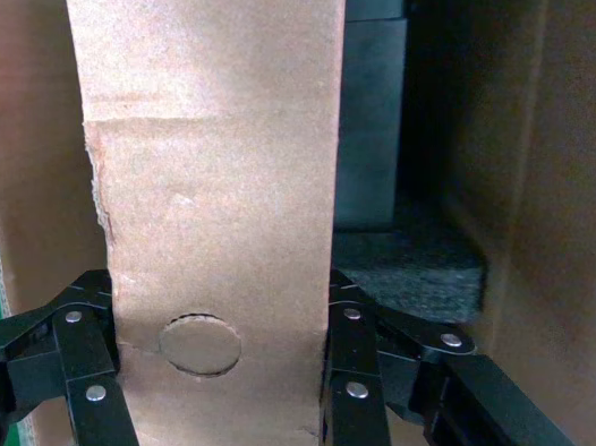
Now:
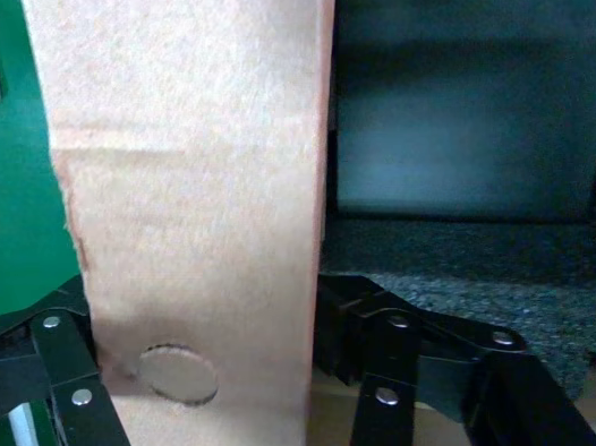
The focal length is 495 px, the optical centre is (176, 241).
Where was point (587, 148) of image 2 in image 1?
[386, 173]
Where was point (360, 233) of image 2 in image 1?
hidden
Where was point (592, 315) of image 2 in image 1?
[383, 292]
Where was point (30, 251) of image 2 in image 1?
out of view
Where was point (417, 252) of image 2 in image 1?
hidden
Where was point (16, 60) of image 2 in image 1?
out of view
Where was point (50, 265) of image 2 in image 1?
out of view
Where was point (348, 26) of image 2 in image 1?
hidden
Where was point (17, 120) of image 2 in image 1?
out of view
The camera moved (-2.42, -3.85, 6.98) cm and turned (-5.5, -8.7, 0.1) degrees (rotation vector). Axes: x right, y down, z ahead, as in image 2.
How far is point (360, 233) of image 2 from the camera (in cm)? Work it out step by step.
In image 1: hidden, so can't triangulate
Estimated depth ≈ 37.2 cm
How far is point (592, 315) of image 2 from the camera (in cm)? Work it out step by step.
In image 1: (383, 292)
Lens distortion: small
Without the rotation = (383, 292) rotated by (5.5, 8.7, -0.1) degrees = (477, 246)
Shift in x = 477 - 592 = -115 px
Pixels from centre = 477 - 176 = 301 px
Depth = (focal length * move right - pixels from centre * move ahead) / shift = (495 * (-2.42) - 301 * 6.98) / (-115) = (-1197.9 - 2100.98) / (-115) = -3298.88 / (-115) = 28.7 cm
